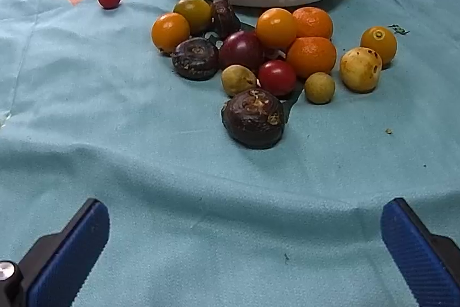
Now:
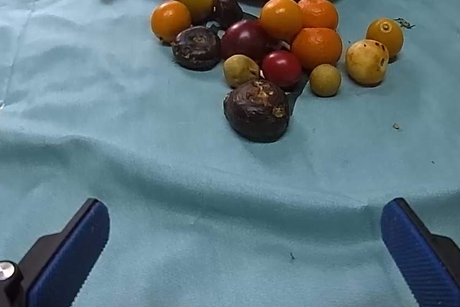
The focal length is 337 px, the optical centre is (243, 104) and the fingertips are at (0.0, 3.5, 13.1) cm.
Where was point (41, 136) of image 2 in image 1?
[48, 145]
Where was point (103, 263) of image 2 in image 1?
[105, 265]
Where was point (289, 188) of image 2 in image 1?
[286, 193]
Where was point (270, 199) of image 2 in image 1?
[267, 204]
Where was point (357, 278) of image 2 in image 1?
[352, 280]
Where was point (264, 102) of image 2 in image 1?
[259, 110]
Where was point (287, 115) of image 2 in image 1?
[282, 123]
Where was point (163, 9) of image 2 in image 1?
[163, 21]
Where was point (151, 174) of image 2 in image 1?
[155, 181]
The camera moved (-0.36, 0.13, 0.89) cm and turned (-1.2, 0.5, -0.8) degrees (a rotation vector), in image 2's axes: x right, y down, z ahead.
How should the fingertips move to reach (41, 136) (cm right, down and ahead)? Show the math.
In image 1: (48, 145)
Lens distortion: too large to triangulate
Estimated depth ≈ 20.8 cm
Right of the camera ≈ -14.4 cm
Down from the camera ≈ 2.3 cm
From the fingertips = (right, down, depth) - fingertips = (-14.4, 2.3, 20.8) - (0.0, 3.5, 13.1) = (-14.4, -1.2, 7.7) cm
Between the fingers? no
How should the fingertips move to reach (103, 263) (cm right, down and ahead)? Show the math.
In image 1: (105, 265)
Lens distortion: too large to triangulate
Estimated depth ≈ 15.8 cm
Right of the camera ≈ -7.7 cm
Down from the camera ≈ 8.7 cm
From the fingertips = (right, down, depth) - fingertips = (-7.7, 8.7, 15.8) - (0.0, 3.5, 13.1) = (-7.7, 5.2, 2.7) cm
Between the fingers? no
